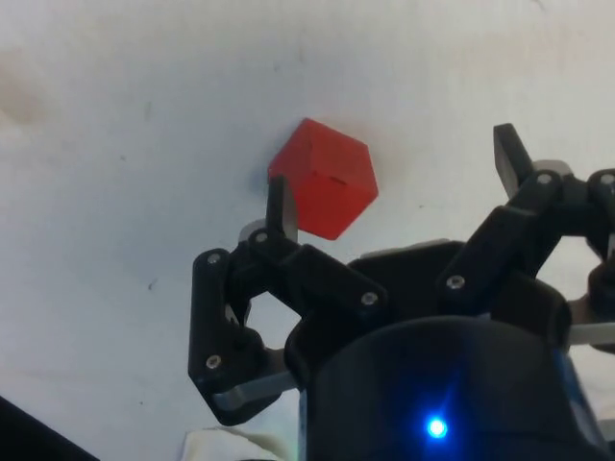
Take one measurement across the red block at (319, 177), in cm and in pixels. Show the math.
Real size ≈ 6.6 cm
Opposite edges: (282, 149), (363, 209)
Size in pixels = √((363 - 282)² + (209 - 149)²) = 101 px
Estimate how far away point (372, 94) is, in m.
0.356
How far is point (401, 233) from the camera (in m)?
0.456
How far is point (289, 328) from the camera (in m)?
0.543
